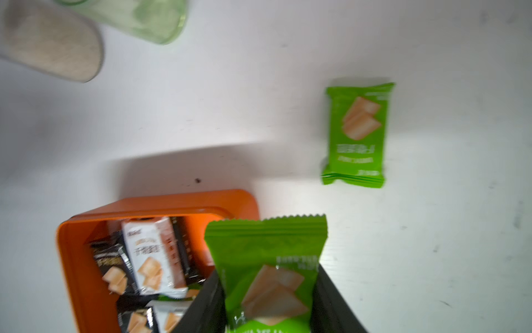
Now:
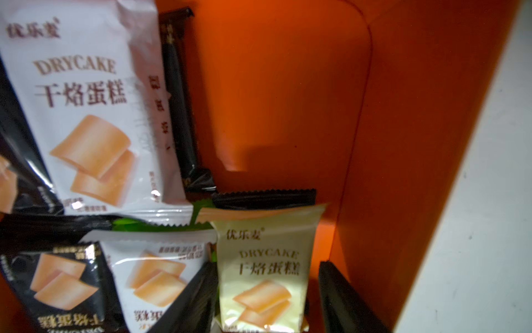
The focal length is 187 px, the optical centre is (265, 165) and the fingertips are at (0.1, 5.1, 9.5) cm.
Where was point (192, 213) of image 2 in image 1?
[187, 291]
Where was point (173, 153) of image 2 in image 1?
[178, 265]
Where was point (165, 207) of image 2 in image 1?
[175, 290]
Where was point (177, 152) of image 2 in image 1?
[181, 263]
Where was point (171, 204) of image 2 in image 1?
[177, 288]
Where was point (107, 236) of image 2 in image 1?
[156, 303]
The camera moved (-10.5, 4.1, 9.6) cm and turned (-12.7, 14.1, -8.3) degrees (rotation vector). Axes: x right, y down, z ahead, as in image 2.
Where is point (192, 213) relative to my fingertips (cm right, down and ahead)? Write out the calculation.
Same point in image 1: (187, 291)
Lens distortion: small
Corrected for the turn = (187, 291) rotated by (12.7, -14.1, 8.3) degrees = (123, 236)
Disparity in x = 123 - 192 = -69 px
Pixels from centre = 123 - 265 = -142 px
Depth = (focal length × move right - pixels from centre × move ahead) / disparity = (187 × (-10.5) - (-142) × 9.6) / (-69) = (-1963.5 - (-1363.2)) / (-69) = -600.3 / (-69) = 8.7 cm
Right of the camera = (x - centre x) × depth / focal length = (192 - 265) × 8.7 / 187 = -3.4 cm
Down from the camera = (y - centre y) × depth / focal length = (213 - 165) × 8.7 / 187 = 2.2 cm
From the fingertips = (right, down, depth) - fingertips = (-3.4, 2.2, 8.7) - (0.1, 5.1, 9.5) = (-3.5, -2.9, -0.8) cm
Between the fingers? no
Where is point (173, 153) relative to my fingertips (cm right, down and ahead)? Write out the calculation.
Same point in image 1: (178, 265)
Lens distortion: small
Corrected for the turn = (178, 265) rotated by (12.7, -14.1, 8.3) degrees = (112, 211)
Disparity in x = 112 - 173 = -61 px
Pixels from centre = 112 - 265 = -153 px
Depth = (focal length × move right - pixels from centre × move ahead) / disparity = (187 × (-10.5) - (-153) × 9.6) / (-61) = (-1963.5 - (-1468.8)) / (-61) = -494.7 / (-61) = 8.1 cm
Right of the camera = (x - centre x) × depth / focal length = (173 - 265) × 8.1 / 187 = -4.0 cm
Down from the camera = (y - centre y) × depth / focal length = (153 - 165) × 8.1 / 187 = -0.5 cm
From the fingertips = (right, down, depth) - fingertips = (-4.0, -0.5, 8.1) - (0.1, 5.1, 9.5) = (-4.1, -5.6, -1.4) cm
Between the fingers? no
